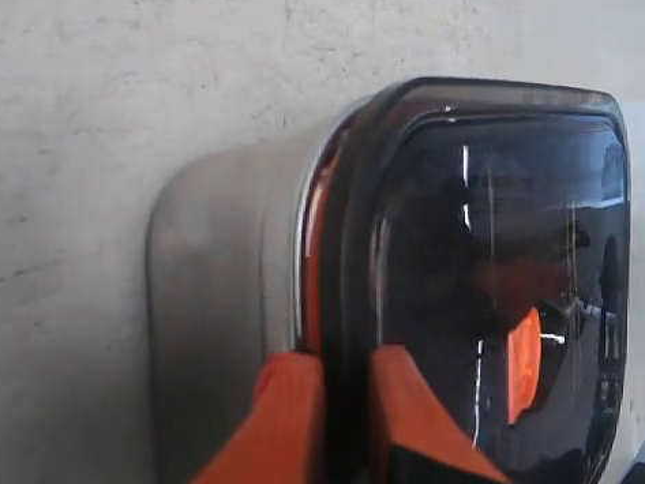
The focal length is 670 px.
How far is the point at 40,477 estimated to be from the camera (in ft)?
0.52

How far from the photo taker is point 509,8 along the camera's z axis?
0.38 m

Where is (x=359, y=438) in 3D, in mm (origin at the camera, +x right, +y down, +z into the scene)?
(5, 28, 96)

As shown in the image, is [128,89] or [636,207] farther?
[636,207]

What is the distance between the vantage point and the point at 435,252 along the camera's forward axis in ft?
0.47

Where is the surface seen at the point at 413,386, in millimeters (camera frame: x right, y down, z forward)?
(14, 22, 102)

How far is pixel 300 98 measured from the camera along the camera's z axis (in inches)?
9.03

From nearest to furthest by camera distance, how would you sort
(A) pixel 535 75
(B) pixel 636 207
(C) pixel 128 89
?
(C) pixel 128 89 < (A) pixel 535 75 < (B) pixel 636 207

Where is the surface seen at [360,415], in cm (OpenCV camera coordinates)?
(0.5, 2.4, 9.3)

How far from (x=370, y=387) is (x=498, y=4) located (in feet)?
1.04

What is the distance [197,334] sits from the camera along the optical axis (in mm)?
159

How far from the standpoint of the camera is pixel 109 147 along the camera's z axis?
0.558ft

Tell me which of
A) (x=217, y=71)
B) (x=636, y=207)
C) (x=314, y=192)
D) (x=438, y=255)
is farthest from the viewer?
(x=636, y=207)

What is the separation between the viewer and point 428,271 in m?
0.14

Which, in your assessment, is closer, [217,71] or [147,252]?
[147,252]

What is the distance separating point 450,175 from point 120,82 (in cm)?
8.8

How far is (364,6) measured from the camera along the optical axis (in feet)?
0.85

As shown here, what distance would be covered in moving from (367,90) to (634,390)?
488mm

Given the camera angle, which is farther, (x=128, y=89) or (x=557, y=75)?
(x=557, y=75)

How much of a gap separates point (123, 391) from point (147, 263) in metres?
0.03

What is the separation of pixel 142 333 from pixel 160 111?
6.0 centimetres

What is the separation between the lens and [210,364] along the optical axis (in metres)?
0.15

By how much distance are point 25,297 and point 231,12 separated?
103mm
